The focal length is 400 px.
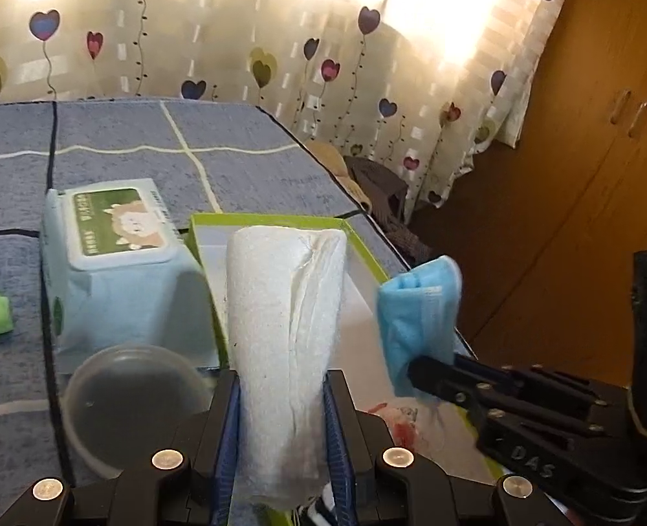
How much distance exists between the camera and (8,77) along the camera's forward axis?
0.388 m

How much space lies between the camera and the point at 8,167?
1.025ft

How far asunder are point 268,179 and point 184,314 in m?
0.274

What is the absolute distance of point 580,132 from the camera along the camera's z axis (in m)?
0.775

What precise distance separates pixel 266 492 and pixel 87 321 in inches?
5.36

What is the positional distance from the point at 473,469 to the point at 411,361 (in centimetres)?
11.6

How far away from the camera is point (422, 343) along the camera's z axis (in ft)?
0.666

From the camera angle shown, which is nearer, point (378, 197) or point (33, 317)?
point (33, 317)

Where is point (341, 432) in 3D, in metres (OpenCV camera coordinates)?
(0.005, 0.040, 0.088)

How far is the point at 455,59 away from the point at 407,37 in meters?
0.122

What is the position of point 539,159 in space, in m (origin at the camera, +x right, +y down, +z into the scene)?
(0.551, -0.263, 0.880)

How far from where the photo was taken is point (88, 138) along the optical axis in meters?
0.398

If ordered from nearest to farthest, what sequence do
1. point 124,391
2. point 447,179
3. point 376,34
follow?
point 124,391
point 376,34
point 447,179

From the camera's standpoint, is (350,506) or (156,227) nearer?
(350,506)

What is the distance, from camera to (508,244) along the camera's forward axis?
38.45 inches

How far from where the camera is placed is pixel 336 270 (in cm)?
14.5

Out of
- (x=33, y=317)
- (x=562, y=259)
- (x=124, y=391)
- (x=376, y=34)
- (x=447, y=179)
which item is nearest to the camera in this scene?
(x=124, y=391)

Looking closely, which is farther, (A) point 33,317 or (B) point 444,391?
(A) point 33,317

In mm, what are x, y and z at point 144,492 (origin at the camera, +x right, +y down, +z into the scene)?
(-33, 43, 61)

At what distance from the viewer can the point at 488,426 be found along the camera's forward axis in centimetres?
14.3

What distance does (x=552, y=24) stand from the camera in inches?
28.90

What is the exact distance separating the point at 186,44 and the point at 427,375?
2.018 ft

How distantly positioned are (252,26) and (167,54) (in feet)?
0.514
